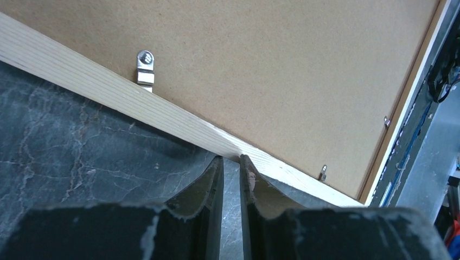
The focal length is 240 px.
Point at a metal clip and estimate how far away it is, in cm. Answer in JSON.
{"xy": [146, 75], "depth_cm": 11.3}
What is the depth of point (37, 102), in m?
0.099
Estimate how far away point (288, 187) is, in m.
0.216
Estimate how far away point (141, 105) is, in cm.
11.3
